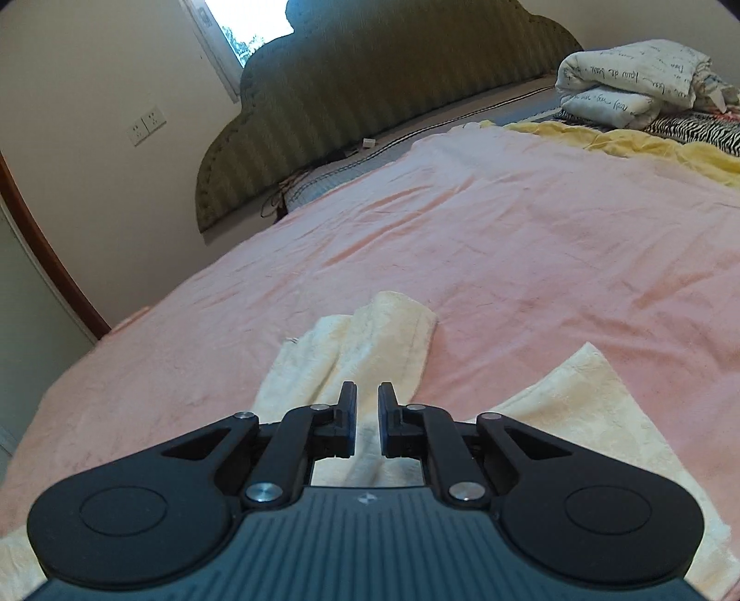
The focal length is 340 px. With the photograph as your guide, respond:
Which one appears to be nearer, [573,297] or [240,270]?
[573,297]

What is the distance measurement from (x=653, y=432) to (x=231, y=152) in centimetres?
141.3

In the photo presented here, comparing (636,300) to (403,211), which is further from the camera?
(403,211)

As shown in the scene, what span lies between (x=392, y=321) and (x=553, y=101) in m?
0.997

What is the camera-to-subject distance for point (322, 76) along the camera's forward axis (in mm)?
1096

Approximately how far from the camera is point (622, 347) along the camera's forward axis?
15.6 cm

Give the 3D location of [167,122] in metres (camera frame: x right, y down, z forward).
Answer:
(-0.822, -0.762, 1.061)

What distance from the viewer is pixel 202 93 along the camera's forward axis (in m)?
1.052

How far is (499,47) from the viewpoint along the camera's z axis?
115.4 cm

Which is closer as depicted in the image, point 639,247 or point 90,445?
point 639,247

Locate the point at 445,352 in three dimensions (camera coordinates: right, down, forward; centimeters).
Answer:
(4.8, 2.7, 22.0)

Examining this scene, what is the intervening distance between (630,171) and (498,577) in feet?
1.339

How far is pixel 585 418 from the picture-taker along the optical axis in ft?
0.453

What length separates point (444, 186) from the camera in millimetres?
429

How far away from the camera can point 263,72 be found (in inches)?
40.88

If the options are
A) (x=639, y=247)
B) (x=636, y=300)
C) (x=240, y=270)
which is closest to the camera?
(x=636, y=300)

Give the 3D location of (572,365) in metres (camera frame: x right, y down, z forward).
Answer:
(0.106, 0.029, 0.159)

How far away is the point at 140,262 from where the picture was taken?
1290 millimetres

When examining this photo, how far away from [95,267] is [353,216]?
1.473 m

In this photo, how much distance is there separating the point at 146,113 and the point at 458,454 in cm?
157.0

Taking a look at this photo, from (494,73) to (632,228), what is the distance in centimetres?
146.4

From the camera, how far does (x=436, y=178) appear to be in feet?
1.522

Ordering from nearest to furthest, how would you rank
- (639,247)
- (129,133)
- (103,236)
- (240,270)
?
(639,247), (240,270), (129,133), (103,236)
